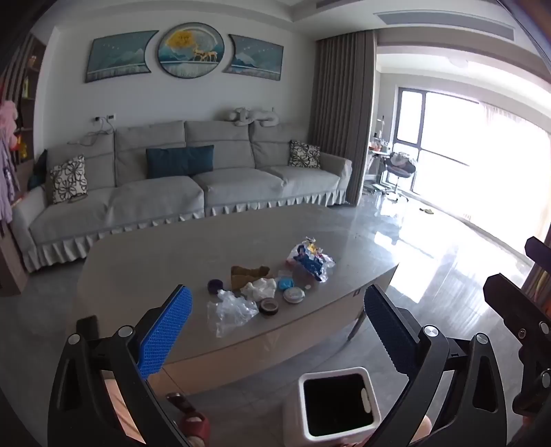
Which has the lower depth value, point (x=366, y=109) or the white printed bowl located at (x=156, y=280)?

Not found.

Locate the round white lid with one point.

(x=294, y=294)

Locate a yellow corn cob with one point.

Yellow corn cob not visible.

